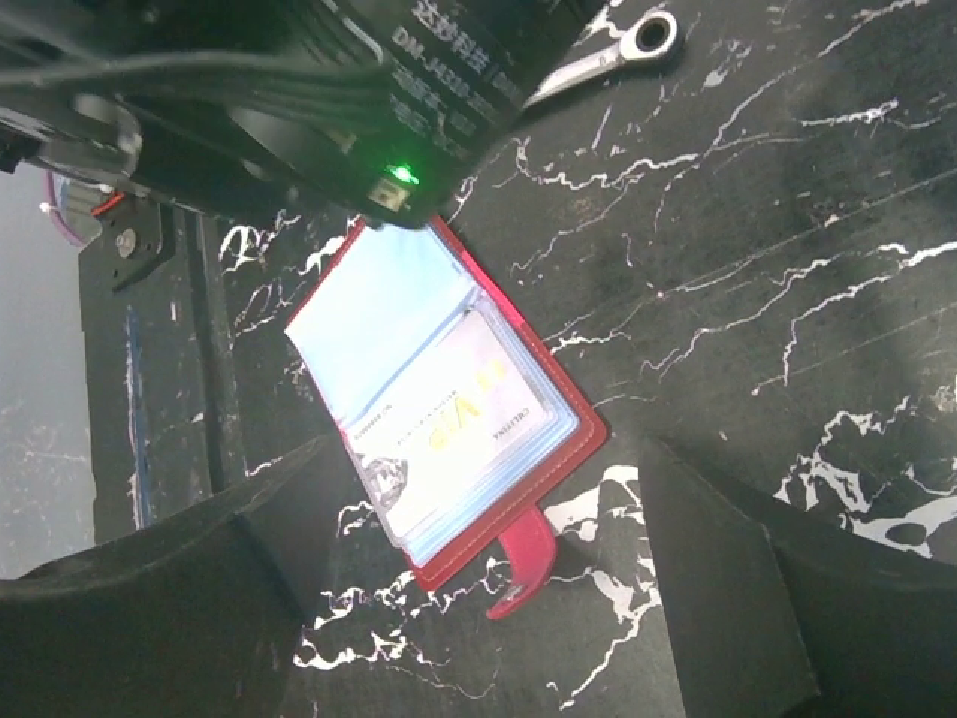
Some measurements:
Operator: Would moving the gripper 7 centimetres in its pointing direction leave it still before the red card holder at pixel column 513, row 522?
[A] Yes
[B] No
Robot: [B] No
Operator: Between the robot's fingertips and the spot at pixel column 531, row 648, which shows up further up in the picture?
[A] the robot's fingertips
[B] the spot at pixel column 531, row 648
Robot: [A] the robot's fingertips
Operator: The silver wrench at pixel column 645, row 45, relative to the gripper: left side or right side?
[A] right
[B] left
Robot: [A] right
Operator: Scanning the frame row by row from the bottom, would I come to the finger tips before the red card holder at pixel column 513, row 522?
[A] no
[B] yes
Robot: [A] no
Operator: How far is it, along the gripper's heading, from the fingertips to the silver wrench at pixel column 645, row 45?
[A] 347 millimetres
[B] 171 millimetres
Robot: [B] 171 millimetres
